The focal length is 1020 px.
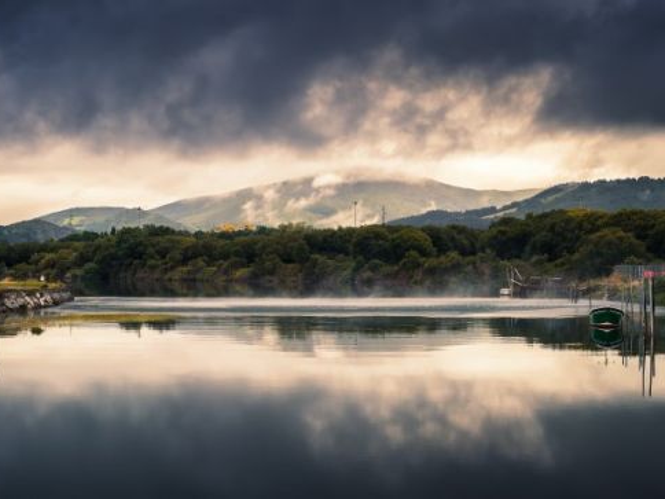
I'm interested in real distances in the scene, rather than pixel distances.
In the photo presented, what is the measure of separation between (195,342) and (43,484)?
108 feet

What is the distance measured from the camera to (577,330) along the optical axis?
65277 mm

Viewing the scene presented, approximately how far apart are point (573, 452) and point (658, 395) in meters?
10.9

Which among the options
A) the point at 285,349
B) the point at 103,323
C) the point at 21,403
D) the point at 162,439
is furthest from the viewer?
the point at 103,323

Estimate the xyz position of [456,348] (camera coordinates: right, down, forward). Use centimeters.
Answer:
(620, 493, 5108)

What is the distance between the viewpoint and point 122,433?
89.5 ft

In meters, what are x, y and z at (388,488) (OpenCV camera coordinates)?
(1.15, 4.96, 21.22)

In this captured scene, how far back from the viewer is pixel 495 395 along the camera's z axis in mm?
34089

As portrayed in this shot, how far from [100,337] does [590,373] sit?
30.1m

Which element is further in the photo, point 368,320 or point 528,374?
point 368,320

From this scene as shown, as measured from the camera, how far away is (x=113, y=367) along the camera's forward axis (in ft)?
139

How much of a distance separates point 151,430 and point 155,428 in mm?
379

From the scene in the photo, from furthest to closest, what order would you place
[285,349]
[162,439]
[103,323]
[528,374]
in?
[103,323] → [285,349] → [528,374] → [162,439]

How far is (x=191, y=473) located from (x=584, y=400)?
1534 centimetres

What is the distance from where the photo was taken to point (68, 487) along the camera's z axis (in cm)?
2147

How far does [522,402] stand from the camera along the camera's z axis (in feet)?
107

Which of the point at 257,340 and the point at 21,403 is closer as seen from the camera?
the point at 21,403

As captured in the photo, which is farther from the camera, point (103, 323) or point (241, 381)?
point (103, 323)

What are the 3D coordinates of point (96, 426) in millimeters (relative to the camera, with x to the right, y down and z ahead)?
(-6576, 4947, 28384)

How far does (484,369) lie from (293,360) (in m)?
8.55

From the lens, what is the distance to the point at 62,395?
34.3 metres

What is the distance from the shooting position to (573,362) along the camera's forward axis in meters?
44.8

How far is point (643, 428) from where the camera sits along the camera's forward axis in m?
28.4
